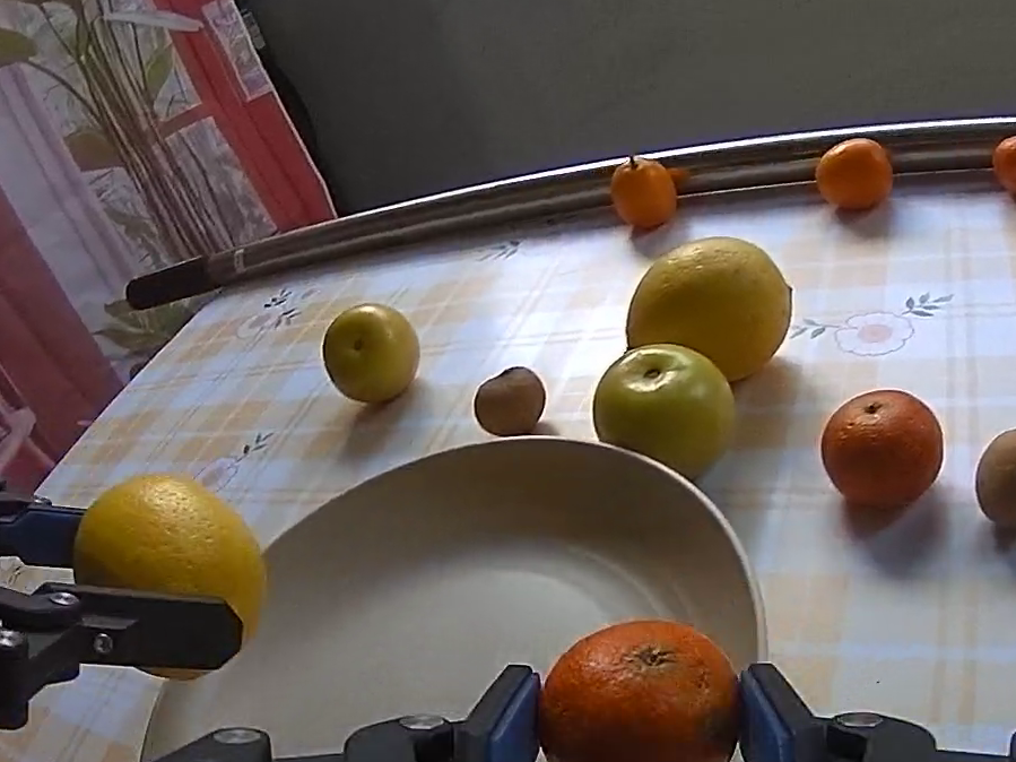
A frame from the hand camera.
**Question:** How far are the round orange fruit at pixel (642, 701) and the large lemon at pixel (718, 299) from each other? Report lengths in cm. Return JSON.
**Answer:** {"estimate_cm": 19.7}

**Question:** How far away from the viewer does the large lemon at pixel (718, 299) sit? Report lengths in cm. Return JSON.
**Answer:** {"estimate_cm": 28.4}

**Question:** Looking at the picture, what's the actual width of the green apple at pixel (661, 400)? Report lengths in cm. Return JSON.
**Answer:** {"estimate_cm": 4.5}

**Question:** What is the distance between the camera and the green apple at pixel (661, 400)? Report lengths in cm. Return JSON.
**Answer:** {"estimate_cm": 26.1}

